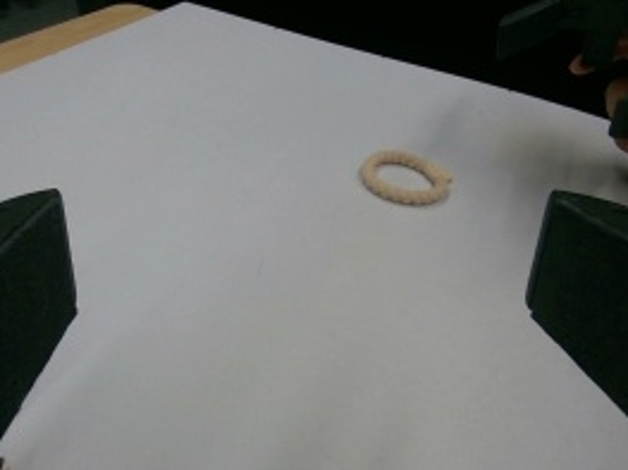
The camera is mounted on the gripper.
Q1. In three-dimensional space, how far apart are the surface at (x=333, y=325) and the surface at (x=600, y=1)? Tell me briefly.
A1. Somewhere around 24.8 centimetres.

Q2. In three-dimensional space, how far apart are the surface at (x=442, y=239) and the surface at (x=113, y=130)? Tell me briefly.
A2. Somewhere around 25.0 centimetres.

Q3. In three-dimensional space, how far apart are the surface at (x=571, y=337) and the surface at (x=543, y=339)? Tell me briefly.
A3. Somewhere around 20.1 centimetres.

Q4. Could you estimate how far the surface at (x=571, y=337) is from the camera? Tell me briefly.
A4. I'd estimate 8.9 centimetres.

